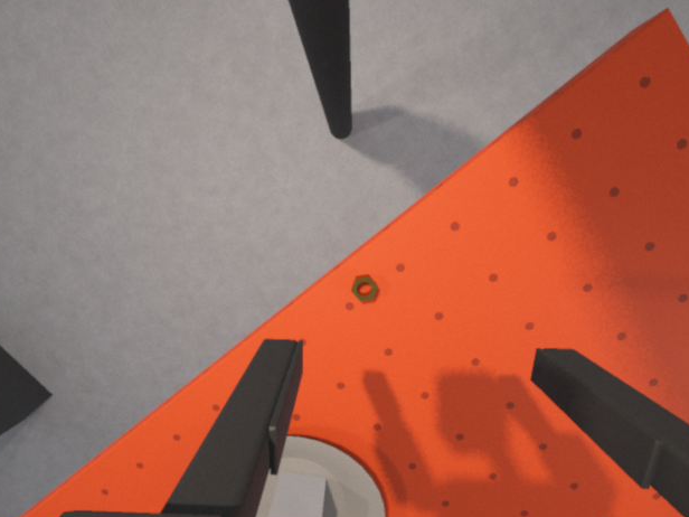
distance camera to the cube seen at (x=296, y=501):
24.6 cm
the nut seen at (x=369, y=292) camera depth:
23.5 cm
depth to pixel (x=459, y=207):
22.6 cm
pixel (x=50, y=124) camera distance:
113.0 cm
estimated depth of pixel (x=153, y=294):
125.3 cm
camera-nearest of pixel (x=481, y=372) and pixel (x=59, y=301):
pixel (x=481, y=372)
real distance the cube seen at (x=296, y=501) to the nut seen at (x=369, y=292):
19.7 cm
